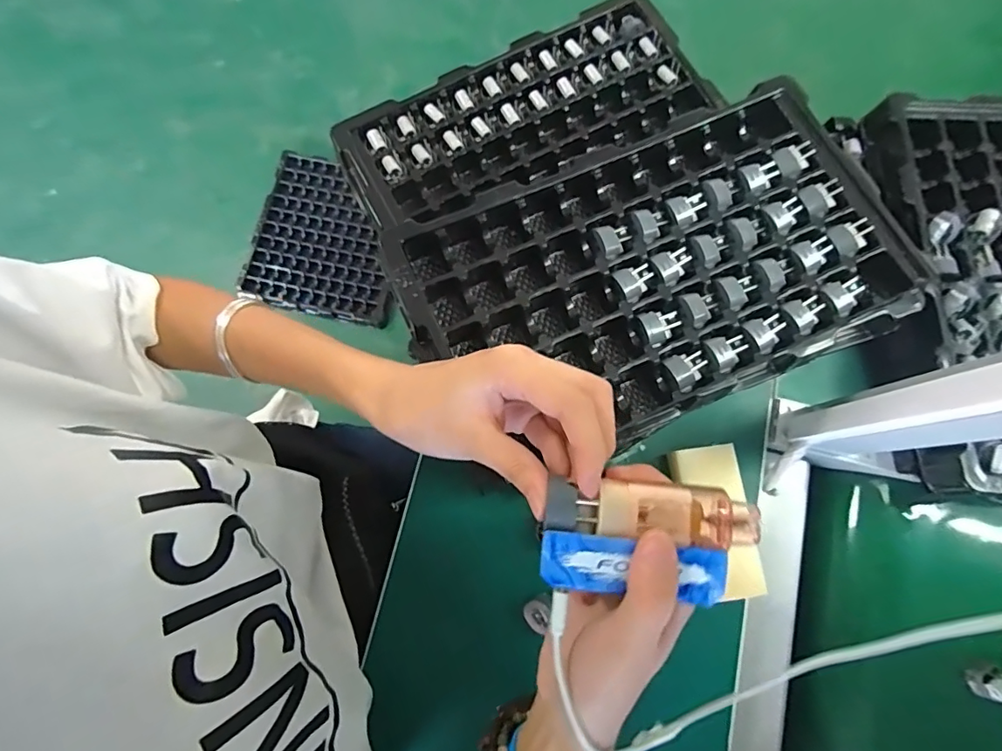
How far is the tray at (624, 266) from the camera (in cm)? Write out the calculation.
Edges: (414, 354), (870, 175)
Actual span ≈ 37.2 cm
Span in pixels = √((870 - 414)² + (354 - 175)²) = 490 px
Focal length ≈ 510 px
Depth = focal length × actual span / span in pixels = 510 × 37.2 / 490 = 38.7 cm
